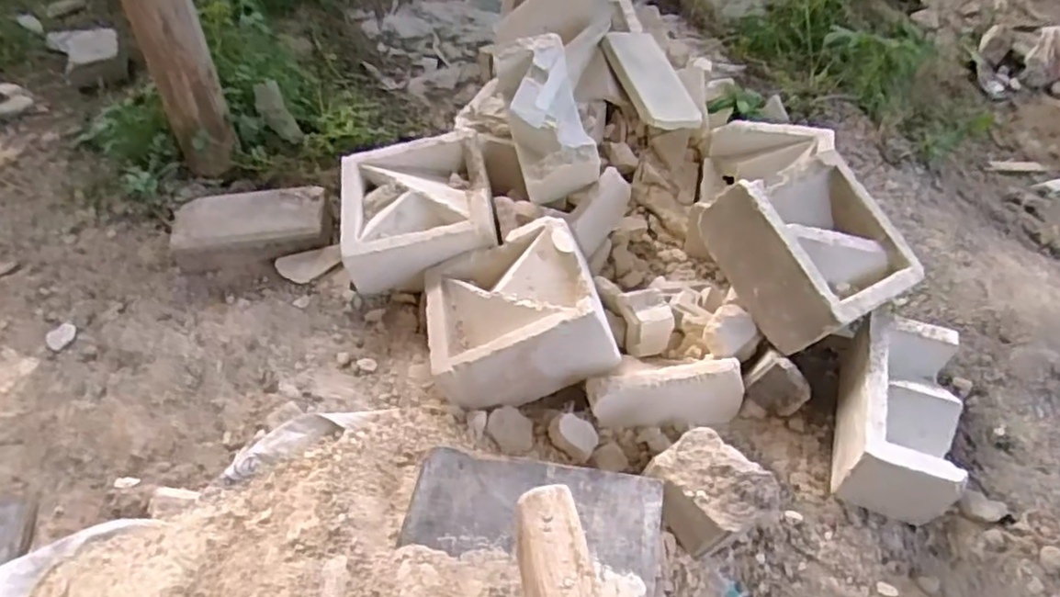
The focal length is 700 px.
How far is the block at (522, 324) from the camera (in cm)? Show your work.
Opposite edges: (430, 372), (602, 303)
Actual span ≈ 22.7 cm
Span in the image = √((602 − 430)² + (372 − 303)²) = 185 px
Depth = focal length × actual span / span in the image = 700 × 22.7 / 185 = 85.9 cm
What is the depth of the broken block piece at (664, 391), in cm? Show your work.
Opposite edges: (585, 391), (744, 387)
Actual span ≈ 18.2 cm
Span in the image = √((744 − 585)² + (391 − 387)²) = 159 px
Depth = focal length × actual span / span in the image = 700 × 18.2 / 159 = 80.1 cm
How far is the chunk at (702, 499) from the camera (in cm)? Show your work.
Opposite edges: (670, 529), (770, 471)
Actual span ≈ 11.8 cm
Span in the image = √((770 − 670)² + (529 − 471)²) = 116 px
Depth = focal length × actual span / span in the image = 700 × 11.8 / 116 = 71.2 cm
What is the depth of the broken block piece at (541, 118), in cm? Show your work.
Opposite edges: (524, 37), (566, 196)
Actual span ≈ 22.7 cm
Span in the image = √((566 − 524)² + (196 − 37)²) = 164 px
Depth = focal length × actual span / span in the image = 700 × 22.7 / 164 = 96.9 cm
